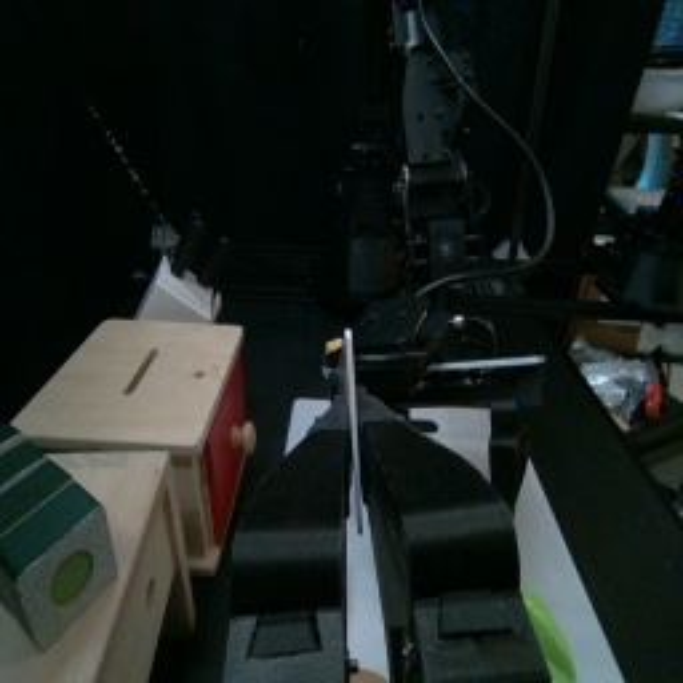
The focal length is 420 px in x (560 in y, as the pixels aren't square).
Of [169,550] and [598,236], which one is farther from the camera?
[598,236]

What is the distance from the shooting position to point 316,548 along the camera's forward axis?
7.2 cm

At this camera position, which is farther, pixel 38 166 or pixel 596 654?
pixel 38 166

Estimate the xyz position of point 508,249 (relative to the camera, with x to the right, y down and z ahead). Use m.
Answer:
(0.354, -0.152, 0.889)

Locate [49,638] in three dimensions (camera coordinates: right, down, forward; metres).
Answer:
(-0.128, 0.097, 0.181)

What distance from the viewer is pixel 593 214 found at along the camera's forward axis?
85.5cm

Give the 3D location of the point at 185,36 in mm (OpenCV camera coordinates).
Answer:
(-303, -448, 801)

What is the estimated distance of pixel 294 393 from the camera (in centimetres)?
55.6

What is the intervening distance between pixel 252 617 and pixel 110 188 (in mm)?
826

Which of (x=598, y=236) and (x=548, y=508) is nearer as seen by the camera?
(x=548, y=508)

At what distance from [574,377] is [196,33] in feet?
2.66

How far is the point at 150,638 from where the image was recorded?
249 mm

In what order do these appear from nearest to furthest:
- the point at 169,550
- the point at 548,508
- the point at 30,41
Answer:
the point at 169,550 → the point at 548,508 → the point at 30,41

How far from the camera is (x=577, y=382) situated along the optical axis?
0.59 m

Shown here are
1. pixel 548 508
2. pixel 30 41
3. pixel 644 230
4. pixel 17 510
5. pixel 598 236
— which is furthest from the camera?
pixel 598 236

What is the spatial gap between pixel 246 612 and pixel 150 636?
22.6cm

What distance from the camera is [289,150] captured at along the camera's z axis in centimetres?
85.9

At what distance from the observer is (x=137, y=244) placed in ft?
2.75

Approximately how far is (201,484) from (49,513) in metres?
0.15

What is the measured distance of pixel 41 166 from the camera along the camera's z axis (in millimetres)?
594

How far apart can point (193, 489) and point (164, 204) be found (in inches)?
28.49

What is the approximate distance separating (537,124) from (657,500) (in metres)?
0.56

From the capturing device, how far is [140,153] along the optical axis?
83.3 cm
